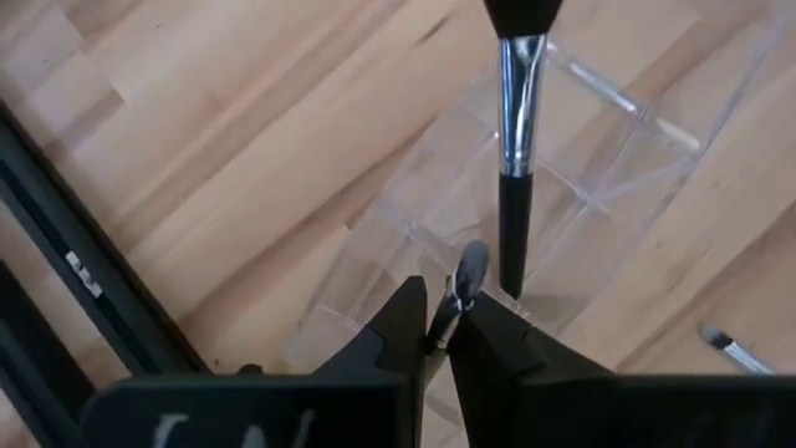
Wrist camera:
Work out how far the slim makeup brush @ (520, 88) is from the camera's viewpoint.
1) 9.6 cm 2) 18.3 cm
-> 1
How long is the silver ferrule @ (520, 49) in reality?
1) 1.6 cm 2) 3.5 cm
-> 2
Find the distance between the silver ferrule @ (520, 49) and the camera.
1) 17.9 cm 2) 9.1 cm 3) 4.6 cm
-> 2
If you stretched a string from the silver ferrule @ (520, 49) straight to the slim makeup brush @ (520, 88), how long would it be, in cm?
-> 0.9 cm
